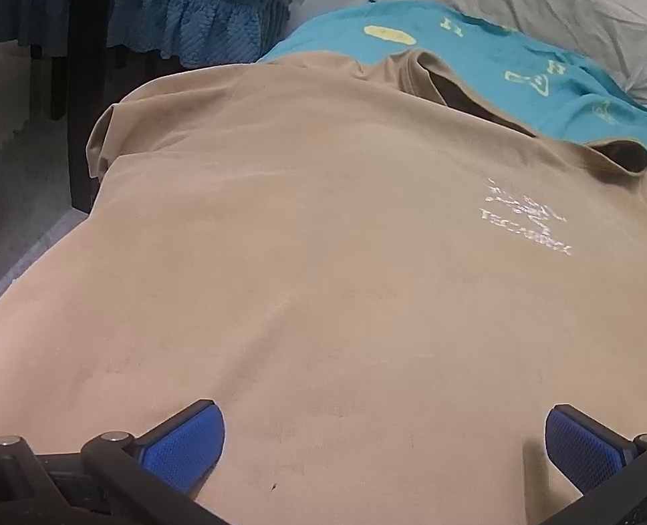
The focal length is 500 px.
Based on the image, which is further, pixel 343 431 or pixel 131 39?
pixel 131 39

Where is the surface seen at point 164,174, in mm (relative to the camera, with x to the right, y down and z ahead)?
(-83, -45, 245)

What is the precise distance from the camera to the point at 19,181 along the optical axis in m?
0.853

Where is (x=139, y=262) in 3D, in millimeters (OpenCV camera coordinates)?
(-74, 0, 190)

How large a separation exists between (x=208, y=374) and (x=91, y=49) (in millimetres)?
703

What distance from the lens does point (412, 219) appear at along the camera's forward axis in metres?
0.256

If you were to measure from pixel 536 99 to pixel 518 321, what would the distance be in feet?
1.473

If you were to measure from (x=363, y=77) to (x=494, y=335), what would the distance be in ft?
0.872

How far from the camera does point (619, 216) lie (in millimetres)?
314

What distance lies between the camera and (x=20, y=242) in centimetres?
74.2

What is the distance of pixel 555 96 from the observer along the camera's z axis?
595 millimetres

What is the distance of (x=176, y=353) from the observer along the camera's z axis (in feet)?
0.531

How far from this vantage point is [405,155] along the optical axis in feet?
1.005

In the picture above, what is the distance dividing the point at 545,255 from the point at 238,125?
199 mm

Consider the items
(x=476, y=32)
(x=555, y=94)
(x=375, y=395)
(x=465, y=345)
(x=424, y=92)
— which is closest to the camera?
(x=375, y=395)

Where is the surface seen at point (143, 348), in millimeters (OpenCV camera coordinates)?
(-62, 28, 160)

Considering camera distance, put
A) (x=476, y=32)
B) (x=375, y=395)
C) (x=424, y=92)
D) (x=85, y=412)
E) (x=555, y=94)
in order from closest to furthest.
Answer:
(x=85, y=412) < (x=375, y=395) < (x=424, y=92) < (x=555, y=94) < (x=476, y=32)

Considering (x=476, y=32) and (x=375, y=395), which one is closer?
(x=375, y=395)

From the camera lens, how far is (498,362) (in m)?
0.192

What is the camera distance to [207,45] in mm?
897

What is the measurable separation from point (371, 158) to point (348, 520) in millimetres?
214

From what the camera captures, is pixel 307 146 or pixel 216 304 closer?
pixel 216 304

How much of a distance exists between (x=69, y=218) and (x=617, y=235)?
0.840m
